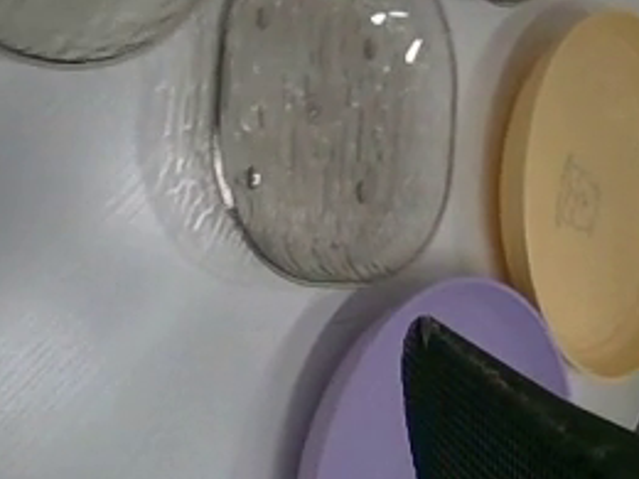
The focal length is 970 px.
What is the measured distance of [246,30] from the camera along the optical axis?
372mm

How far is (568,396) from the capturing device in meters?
0.56

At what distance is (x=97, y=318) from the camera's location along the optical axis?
1.060ft

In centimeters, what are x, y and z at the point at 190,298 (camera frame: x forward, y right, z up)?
(35.5, -4.8, -2.2)

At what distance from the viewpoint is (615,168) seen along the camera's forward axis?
586 mm

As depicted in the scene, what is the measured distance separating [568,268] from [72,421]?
1.046 ft

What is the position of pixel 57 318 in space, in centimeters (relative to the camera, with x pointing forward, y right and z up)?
(31.1, -8.6, -2.6)

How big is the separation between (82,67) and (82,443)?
12.7 cm

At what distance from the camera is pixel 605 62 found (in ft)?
1.84

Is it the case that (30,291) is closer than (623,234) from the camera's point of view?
Yes

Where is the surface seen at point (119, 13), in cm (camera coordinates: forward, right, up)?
(32.6, -6.9, 7.8)

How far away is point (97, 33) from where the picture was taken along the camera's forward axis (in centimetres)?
31.9

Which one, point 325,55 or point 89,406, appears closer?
point 89,406

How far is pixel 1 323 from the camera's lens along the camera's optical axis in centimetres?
29.5

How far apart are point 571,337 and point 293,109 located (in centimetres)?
23.4

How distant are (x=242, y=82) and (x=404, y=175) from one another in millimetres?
106

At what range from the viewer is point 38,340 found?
0.31 m

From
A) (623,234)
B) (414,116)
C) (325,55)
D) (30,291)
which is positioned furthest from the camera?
(623,234)

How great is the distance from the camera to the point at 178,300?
0.35m

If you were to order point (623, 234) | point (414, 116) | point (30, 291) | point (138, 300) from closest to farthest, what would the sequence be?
1. point (30, 291)
2. point (138, 300)
3. point (414, 116)
4. point (623, 234)

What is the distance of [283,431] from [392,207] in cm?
11.2

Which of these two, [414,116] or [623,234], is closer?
[414,116]

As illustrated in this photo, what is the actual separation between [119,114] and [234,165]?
5.7 cm
